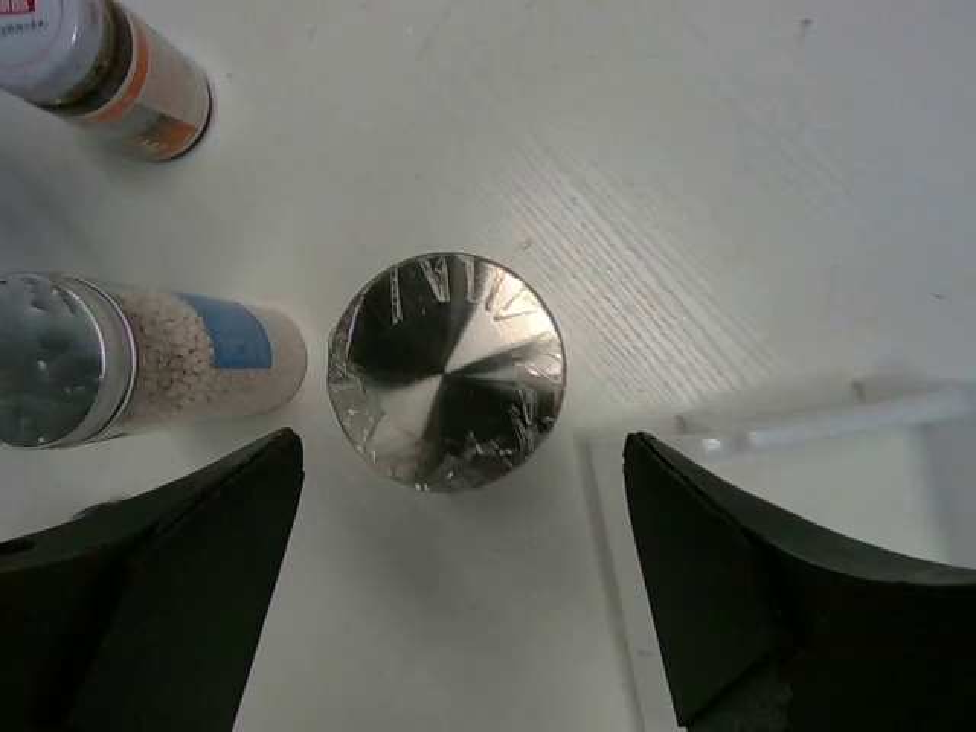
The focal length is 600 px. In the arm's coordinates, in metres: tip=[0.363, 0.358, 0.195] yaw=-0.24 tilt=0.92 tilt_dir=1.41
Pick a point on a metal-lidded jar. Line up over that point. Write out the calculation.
Metal-lidded jar: at (102, 362)
Where the gripper would land: (472, 436)
Error right in the image ≈ -0.117 m
Error up in the image ≈ 0.021 m
Image right, in the arm's axes = (cos(yaw), sin(yaw)) = (cos(-0.24), sin(-0.24)) = (0.971, -0.238)
Image up, in the arm's axes = (-sin(yaw), cos(yaw)) = (0.238, 0.971)
Move = error right × image right + error up × image up = -0.117 × (0.971, -0.238) + 0.021 × (0.238, 0.971) = (-0.109, 0.048) m
New position = tip + move = (0.363, 0.358) + (-0.109, 0.048) = (0.254, 0.406) m
Length of the move = √((-0.109)² + 0.048²) = 0.119 m
Lined up already (within 0.02 m)? 0.119 ≥ 0.02, so no
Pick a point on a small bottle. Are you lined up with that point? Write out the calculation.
Small bottle: at (83, 60)
Where the gripper would land: (472, 436)
Error right in the image ≈ -0.174 m
Error up in the image ≈ 0.150 m
Image right, in the arm's axes = (cos(yaw), sin(yaw)) = (cos(-0.24), sin(-0.24)) = (0.971, -0.238)
Image up, in the arm's axes = (-sin(yaw), cos(yaw)) = (0.238, 0.971)
Move = error right × image right + error up × image up = -0.174 × (0.971, -0.238) + 0.150 × (0.238, 0.971) = (-0.133, 0.187) m
New position = tip + move = (0.363, 0.358) + (-0.133, 0.187) = (0.230, 0.545) m
Length of the move = √((-0.133)² + 0.187²) = 0.229 m
Lined up (within 0.02 m)? 0.229 ≥ 0.02, so no
